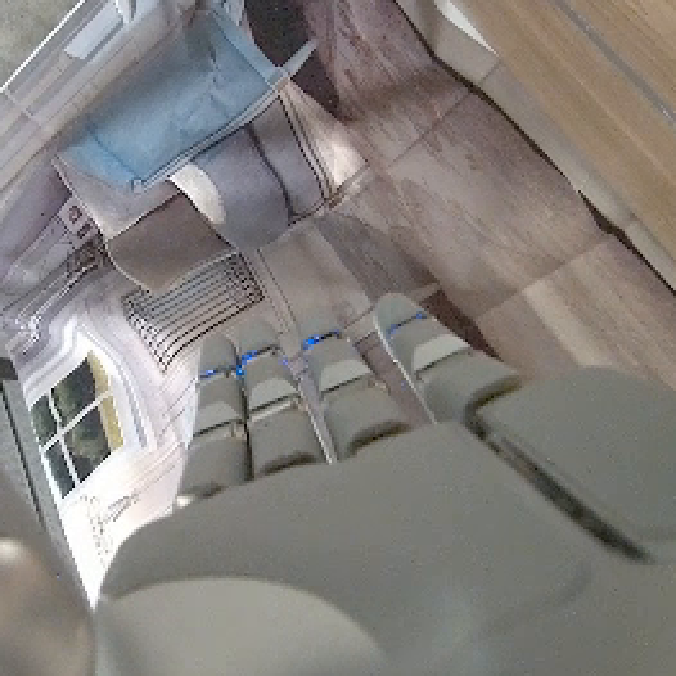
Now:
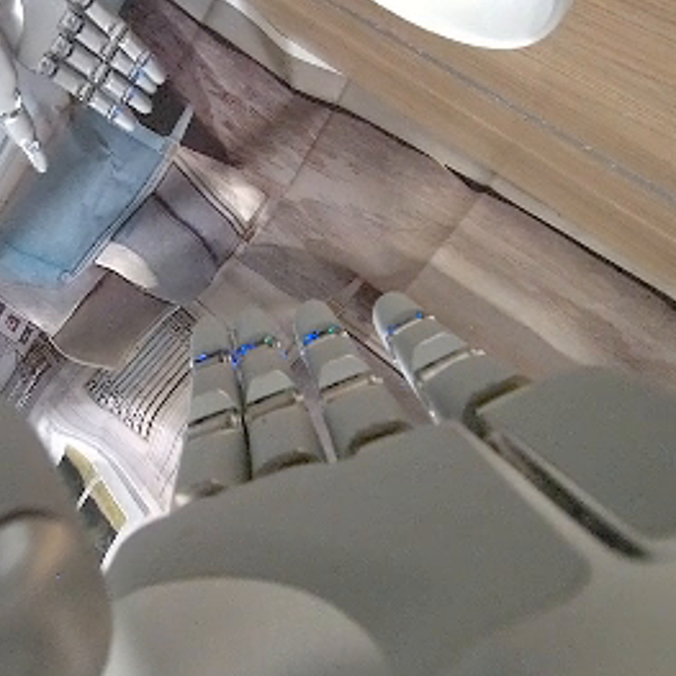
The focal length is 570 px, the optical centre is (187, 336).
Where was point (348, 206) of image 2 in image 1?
[450, 203]
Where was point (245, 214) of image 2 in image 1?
[337, 177]
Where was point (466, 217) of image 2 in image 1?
[582, 256]
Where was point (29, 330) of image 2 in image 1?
[88, 226]
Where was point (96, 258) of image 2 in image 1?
[171, 174]
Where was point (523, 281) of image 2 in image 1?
[623, 349]
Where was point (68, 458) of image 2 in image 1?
[87, 363]
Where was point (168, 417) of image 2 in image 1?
[190, 358]
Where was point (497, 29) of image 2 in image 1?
out of view
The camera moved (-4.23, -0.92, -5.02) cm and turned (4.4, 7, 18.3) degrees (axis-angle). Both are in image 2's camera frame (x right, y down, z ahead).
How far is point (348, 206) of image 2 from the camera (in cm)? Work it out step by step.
In image 1: (450, 203)
Lens distortion: small, but non-square pixels can throw off triangulation
Depth ≈ 77.6 cm
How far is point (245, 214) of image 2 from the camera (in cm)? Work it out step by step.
In image 1: (337, 177)
Lens distortion: small, but non-square pixels can throw off triangulation
Depth ≈ 85.7 cm
